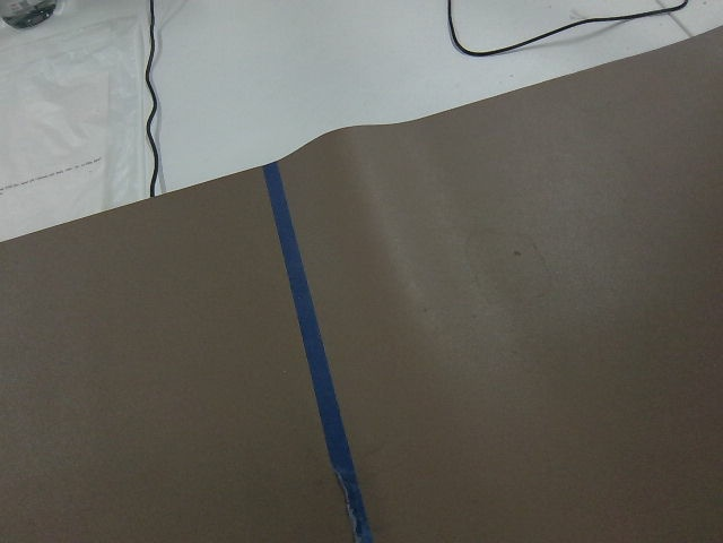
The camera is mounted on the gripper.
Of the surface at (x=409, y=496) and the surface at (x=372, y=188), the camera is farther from the surface at (x=372, y=188).
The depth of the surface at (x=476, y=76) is 51.5 cm.
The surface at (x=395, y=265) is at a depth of 29.7 cm.
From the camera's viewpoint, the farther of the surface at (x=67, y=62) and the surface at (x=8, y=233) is the surface at (x=67, y=62).
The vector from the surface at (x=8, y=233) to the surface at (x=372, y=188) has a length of 37.0 cm.
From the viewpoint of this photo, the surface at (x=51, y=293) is 31.9 cm away.
